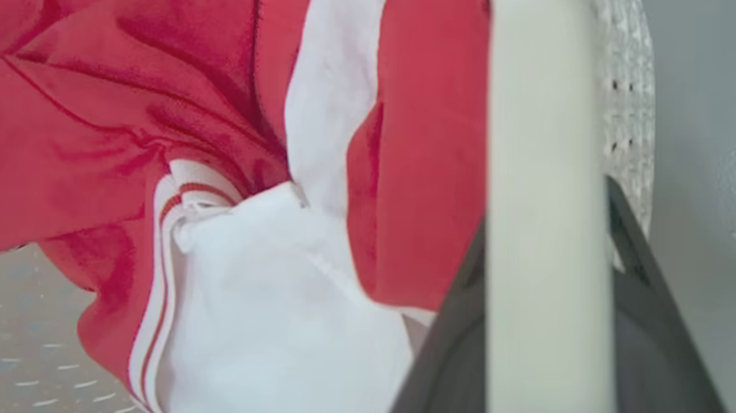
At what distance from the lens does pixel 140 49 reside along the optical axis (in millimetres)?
183

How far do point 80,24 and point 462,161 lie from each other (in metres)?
0.116

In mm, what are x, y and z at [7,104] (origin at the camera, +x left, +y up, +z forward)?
(93, 28, 190)

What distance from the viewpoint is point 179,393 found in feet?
0.642

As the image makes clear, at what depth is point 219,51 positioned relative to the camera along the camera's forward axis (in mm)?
191

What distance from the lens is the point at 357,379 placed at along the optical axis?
0.166 metres

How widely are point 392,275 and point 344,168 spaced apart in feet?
0.098

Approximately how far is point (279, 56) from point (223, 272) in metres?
0.061

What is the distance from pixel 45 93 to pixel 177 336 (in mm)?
73

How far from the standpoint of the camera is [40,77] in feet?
0.604

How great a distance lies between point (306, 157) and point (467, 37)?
57 millimetres

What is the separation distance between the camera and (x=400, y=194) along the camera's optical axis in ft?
0.447

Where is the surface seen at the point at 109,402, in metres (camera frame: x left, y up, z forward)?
(0.083, -0.064, 0.242)

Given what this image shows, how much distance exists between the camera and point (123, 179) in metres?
0.191

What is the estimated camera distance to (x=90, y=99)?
0.183 meters

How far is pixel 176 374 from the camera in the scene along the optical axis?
19.4 centimetres

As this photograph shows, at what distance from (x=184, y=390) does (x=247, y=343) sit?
28 mm

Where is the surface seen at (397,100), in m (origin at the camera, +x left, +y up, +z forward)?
(-0.006, 0.023, 0.135)
